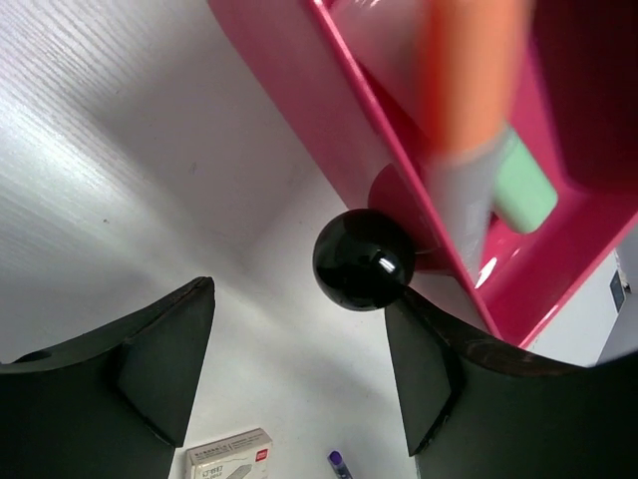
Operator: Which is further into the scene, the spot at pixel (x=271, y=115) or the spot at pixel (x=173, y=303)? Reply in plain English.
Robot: The spot at pixel (x=271, y=115), I'd say.
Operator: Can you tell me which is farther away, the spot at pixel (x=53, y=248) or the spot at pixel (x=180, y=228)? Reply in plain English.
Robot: The more distant is the spot at pixel (x=180, y=228).
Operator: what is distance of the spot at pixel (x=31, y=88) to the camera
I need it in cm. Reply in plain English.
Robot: The depth is 16.8 centimeters.
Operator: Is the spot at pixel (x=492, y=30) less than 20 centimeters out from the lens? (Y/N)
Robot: Y
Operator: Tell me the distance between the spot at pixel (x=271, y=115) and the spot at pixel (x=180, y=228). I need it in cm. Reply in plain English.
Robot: About 8.6 centimeters apart.
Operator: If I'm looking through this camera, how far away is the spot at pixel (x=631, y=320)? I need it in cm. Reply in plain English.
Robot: Roughly 74.7 centimeters from the viewpoint.
